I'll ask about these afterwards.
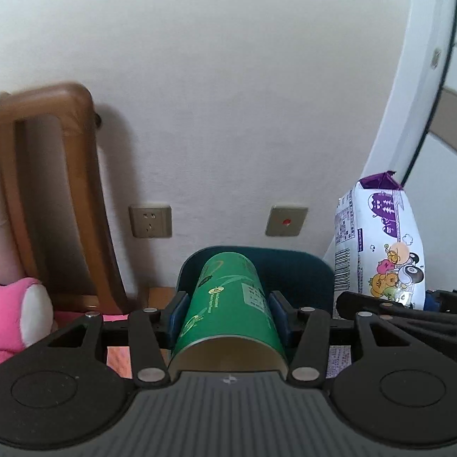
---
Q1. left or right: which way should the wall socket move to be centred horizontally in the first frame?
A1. right

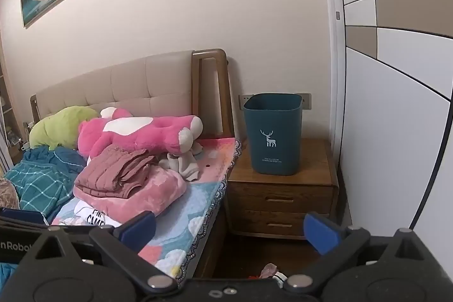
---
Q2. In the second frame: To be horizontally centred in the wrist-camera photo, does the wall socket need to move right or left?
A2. left

